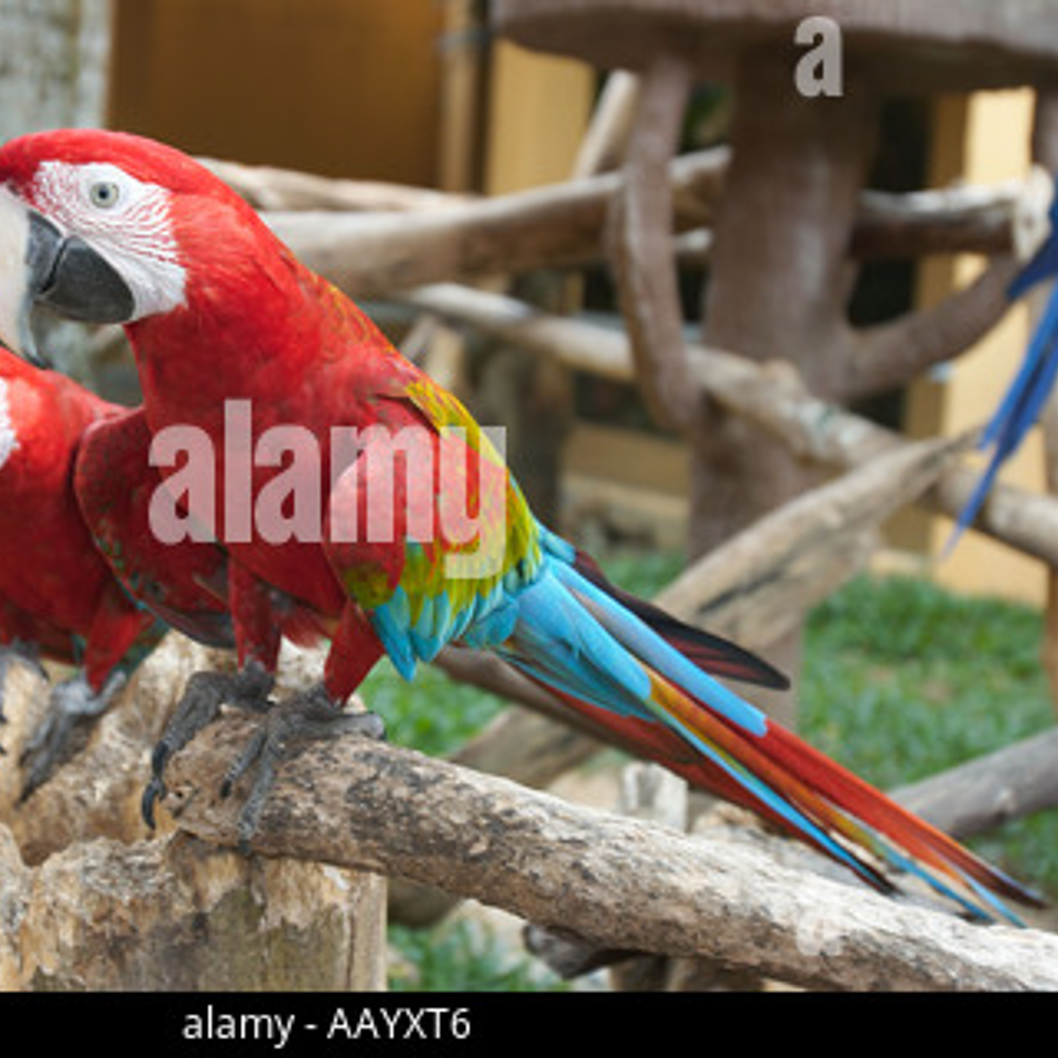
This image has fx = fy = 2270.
Distance from camera: which is greater, the point at (477, 537) or the thick tree branch at (656, 249)? The thick tree branch at (656, 249).
What's the camera's distance to the macaw perched on branch at (378, 497)? 1.31 m.
Depth estimate for the point at (97, 295), please. 1.26 m.
Give me the depth of the point at (170, 441). 1.35 m.
